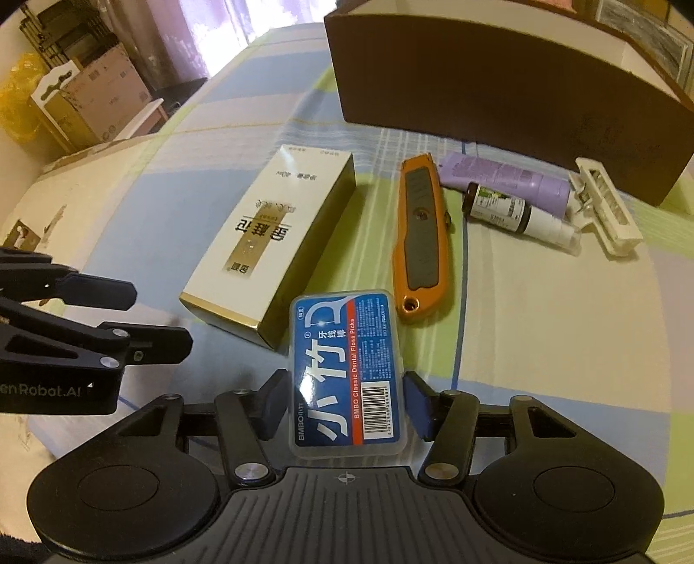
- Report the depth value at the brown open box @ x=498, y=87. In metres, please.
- ~0.195 metres.
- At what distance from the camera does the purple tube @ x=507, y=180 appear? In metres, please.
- ~0.203 metres.
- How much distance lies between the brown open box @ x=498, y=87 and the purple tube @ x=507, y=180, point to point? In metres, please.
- ~0.082 metres.
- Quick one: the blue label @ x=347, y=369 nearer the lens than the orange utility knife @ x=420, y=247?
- Yep.
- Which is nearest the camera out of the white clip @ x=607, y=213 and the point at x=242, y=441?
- The point at x=242, y=441.
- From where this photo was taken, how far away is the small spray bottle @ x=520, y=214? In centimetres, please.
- ~19.1 centimetres.
